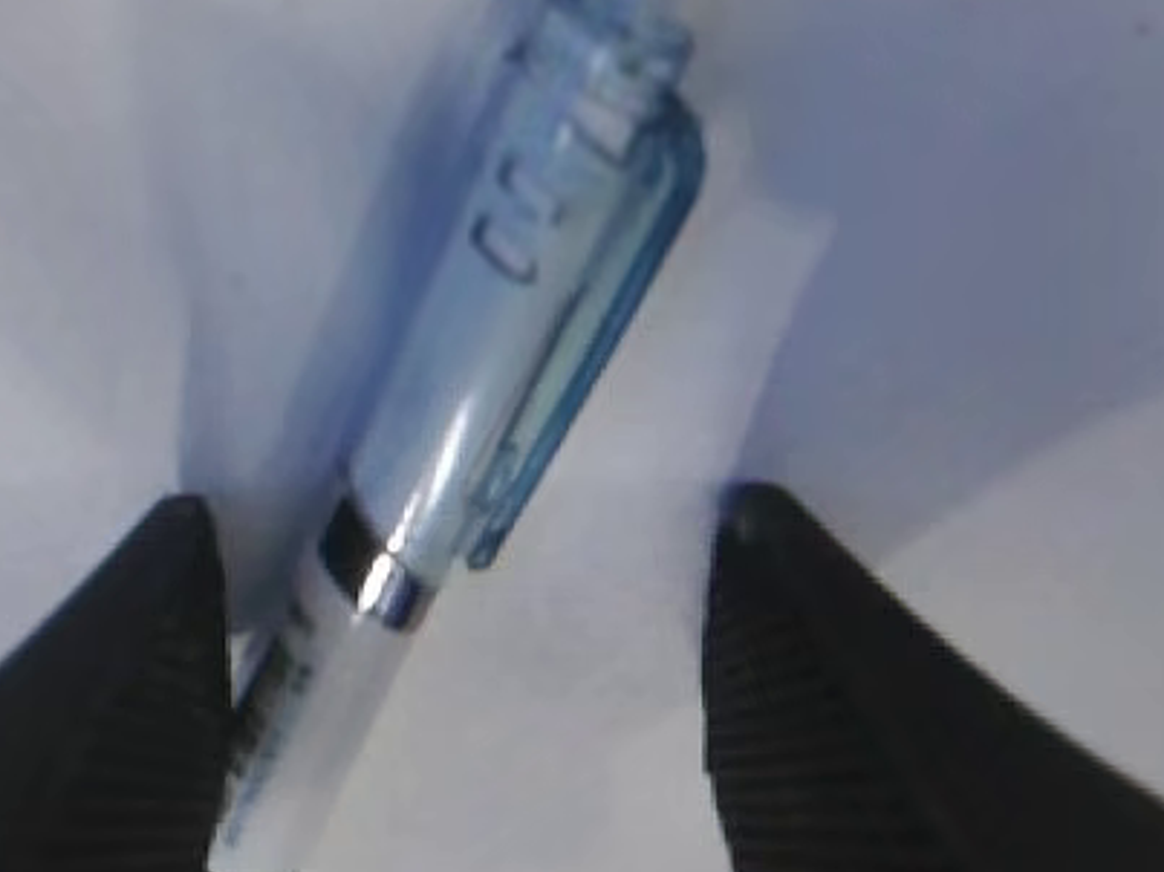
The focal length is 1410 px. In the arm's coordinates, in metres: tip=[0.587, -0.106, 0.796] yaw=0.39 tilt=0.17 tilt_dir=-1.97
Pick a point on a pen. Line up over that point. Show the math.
Pen: pixel (579, 192)
Spot straight below the gripper: (460, 532)
Error right in the image: about 0.008 m
Error up in the image: about 0.036 m
Image right, in the arm's axes = (cos(yaw), sin(yaw)) = (cos(0.39), sin(0.39)) = (0.925, 0.380)
Image up, in the arm's axes = (-sin(yaw), cos(yaw)) = (-0.380, 0.925)
Move = error right * image right + error up * image up = 0.008 * (0.925, 0.380) + 0.036 * (-0.380, 0.925) = (-0.006, 0.036) m
New position = tip + move = (0.587, -0.106) + (-0.006, 0.036) = (0.581, -0.070) m
Distance to move = sqrt((-0.006)^2 + 0.036^2) = 0.036 m
Lined up to begin with (within 0.02 m)? 0.036 >= 0.02, so no
